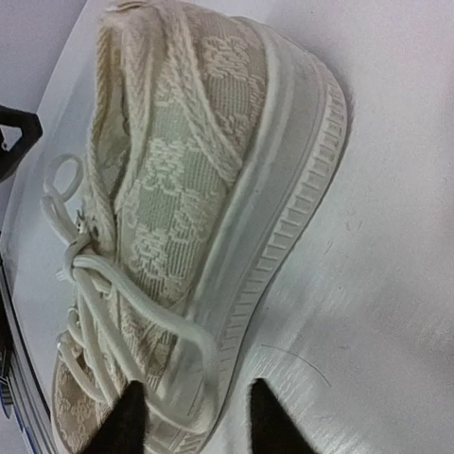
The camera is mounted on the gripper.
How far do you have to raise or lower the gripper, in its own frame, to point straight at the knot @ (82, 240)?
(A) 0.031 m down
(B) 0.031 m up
B
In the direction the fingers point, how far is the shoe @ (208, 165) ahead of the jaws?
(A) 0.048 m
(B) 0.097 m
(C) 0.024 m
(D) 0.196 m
C
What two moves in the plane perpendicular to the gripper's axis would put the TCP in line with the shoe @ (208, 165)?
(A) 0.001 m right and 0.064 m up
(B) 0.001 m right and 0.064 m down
A
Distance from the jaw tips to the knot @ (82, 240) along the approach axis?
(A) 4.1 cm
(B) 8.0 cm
A
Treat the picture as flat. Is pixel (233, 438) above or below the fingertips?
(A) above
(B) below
B
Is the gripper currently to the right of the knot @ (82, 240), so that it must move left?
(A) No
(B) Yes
B
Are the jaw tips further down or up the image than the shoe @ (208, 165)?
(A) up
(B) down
B
